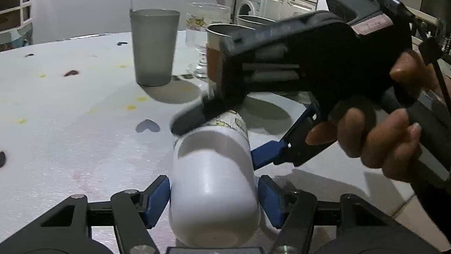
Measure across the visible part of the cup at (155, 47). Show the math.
Actual size ≈ 6.4 cm
Endpoints: (132, 47), (175, 47)
Size in pixels = 175 − 132 = 43 px
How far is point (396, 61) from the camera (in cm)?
12.5
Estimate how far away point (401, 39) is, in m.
0.118
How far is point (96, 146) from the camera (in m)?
0.243
